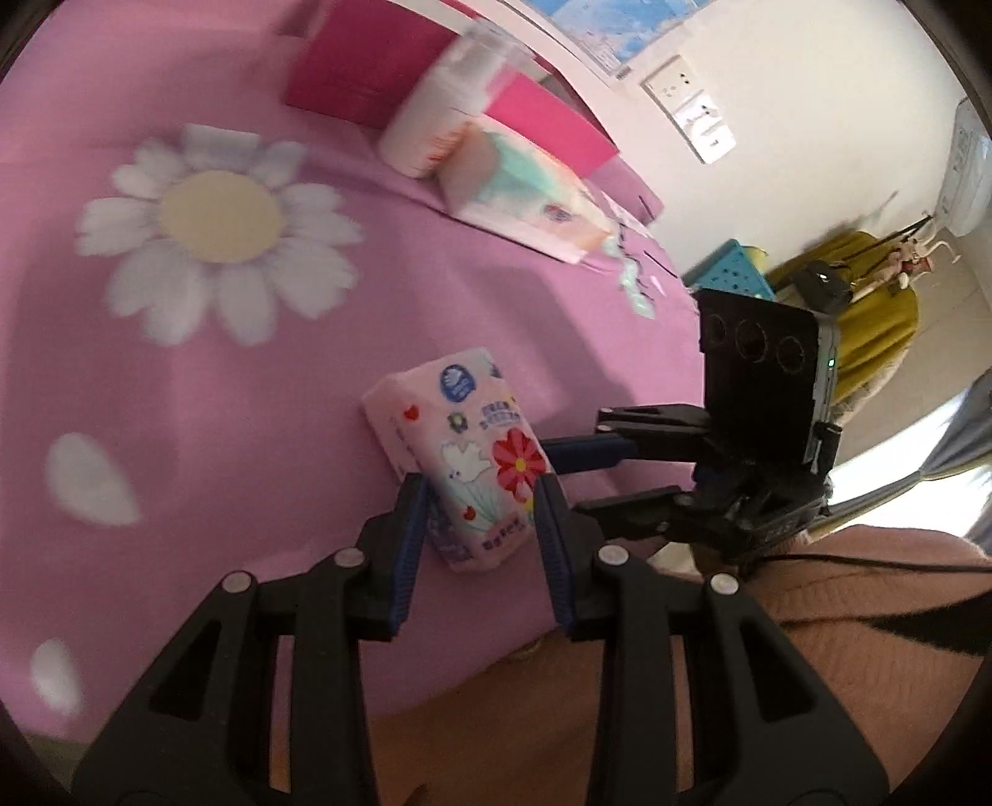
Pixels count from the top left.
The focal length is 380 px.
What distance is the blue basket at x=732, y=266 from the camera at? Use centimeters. 80.2
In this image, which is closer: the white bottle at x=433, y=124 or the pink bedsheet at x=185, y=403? pink bedsheet
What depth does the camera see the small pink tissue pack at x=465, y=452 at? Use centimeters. 11.6
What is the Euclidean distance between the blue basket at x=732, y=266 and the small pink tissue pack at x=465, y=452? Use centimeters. 101.4
